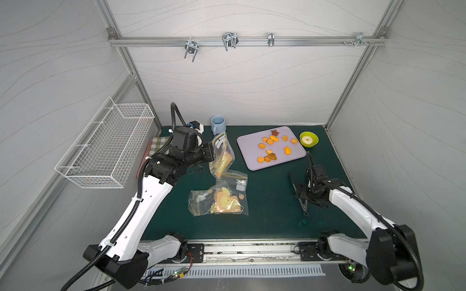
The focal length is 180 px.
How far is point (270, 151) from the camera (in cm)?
109.8
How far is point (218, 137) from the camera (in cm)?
72.6
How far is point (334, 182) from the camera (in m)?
0.62
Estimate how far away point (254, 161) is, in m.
1.06
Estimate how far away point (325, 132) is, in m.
1.23
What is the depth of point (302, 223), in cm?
84.0
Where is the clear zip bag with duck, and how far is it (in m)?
(220, 198), 0.861 m
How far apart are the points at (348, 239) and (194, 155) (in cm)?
57.2
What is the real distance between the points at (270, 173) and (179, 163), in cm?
63.8
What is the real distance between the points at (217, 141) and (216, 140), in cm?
1.5
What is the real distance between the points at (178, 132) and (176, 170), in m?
0.11
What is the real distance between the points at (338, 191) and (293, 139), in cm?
60.4
